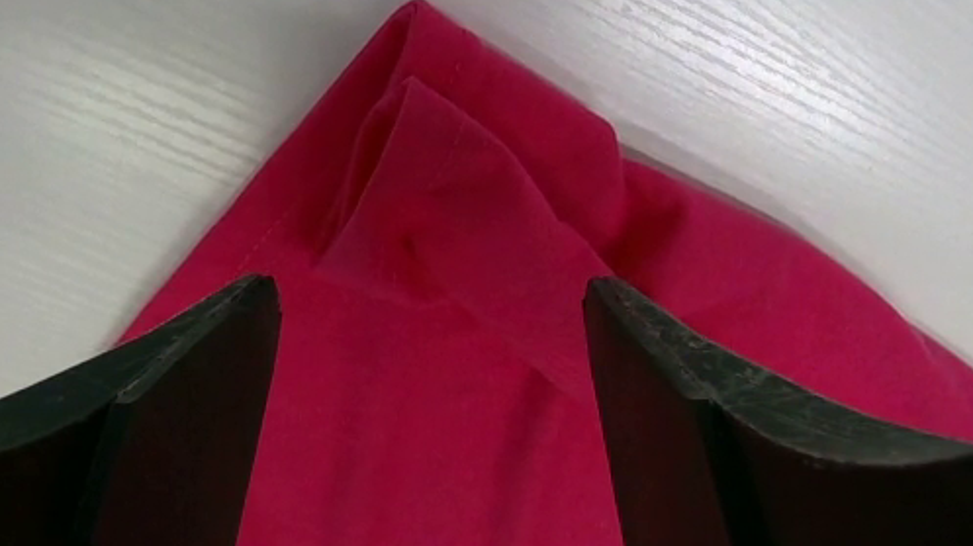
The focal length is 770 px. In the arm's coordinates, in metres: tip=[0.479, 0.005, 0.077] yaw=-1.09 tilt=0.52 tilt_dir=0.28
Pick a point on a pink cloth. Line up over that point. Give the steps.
Pink cloth: pixel (435, 222)
Going straight down, the gripper lands at: (414, 197)
Error right in the image ≈ 0.006 m
Error up in the image ≈ -0.009 m
Image right, in the arm's axes = (cos(yaw), sin(yaw)) = (cos(-1.09), sin(-1.09)) = (0.462, -0.887)
Image up, in the arm's axes = (-sin(yaw), cos(yaw)) = (0.887, 0.462)
Move = error right × image right + error up × image up = 0.006 × (0.462, -0.887) + (-0.009) × (0.887, 0.462) = (-0.005, -0.009) m
Goal = tip + move = (0.479, 0.005) + (-0.005, -0.009) = (0.474, -0.004) m
Distance to move = √((-0.005)² + (-0.009)²) = 0.010 m
Lined up already (within 0.02 m)? 0.010 < 0.02, so yes
